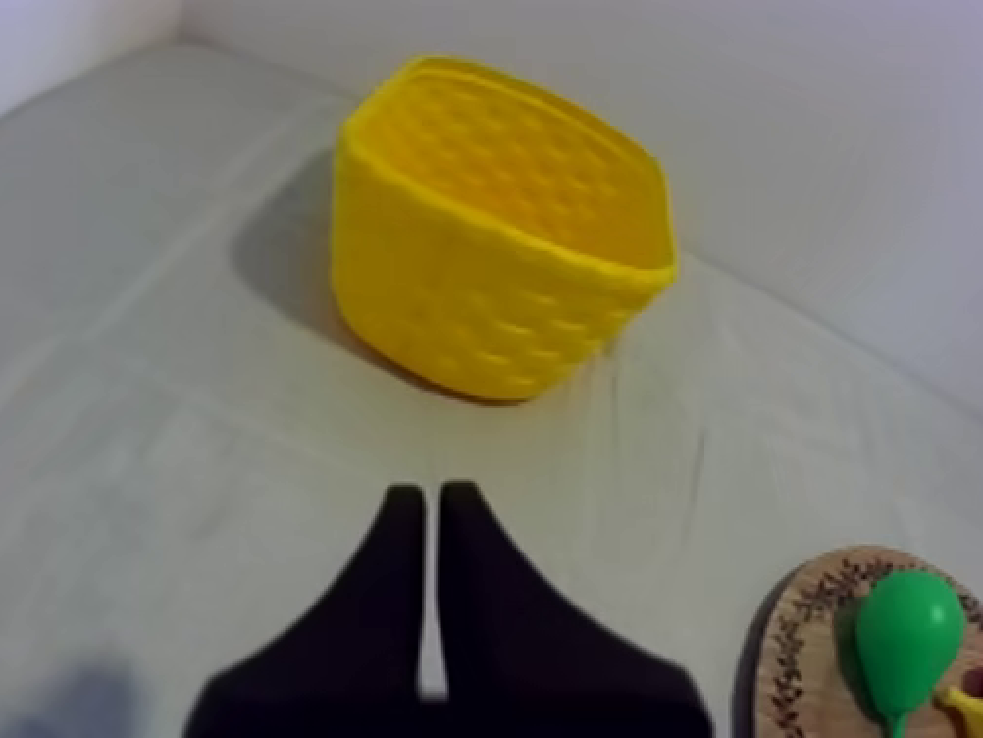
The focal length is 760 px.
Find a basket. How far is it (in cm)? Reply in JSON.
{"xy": [501, 244], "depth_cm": 35.8}
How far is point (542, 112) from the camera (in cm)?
52.1
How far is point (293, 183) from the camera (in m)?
0.550
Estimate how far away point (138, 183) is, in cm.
49.3
